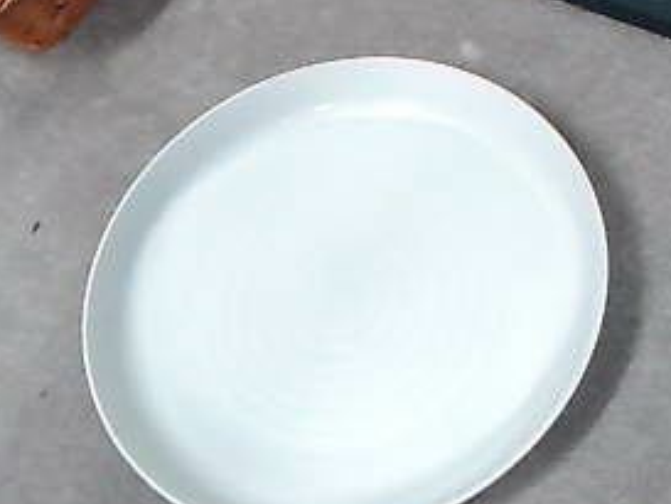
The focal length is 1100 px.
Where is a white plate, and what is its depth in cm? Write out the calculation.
Position in the image: (350, 279)
Opposite edges: (87, 301), (603, 301)
Span in the image = 603 - 87 = 516 px
Real span ≈ 18.3 cm
Distance from the camera = focal length · real span / span in the image = 1100 · 18.3 / 516 = 39.0 cm
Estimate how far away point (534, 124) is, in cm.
38.1
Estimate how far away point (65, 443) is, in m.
0.410
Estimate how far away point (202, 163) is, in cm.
43.3
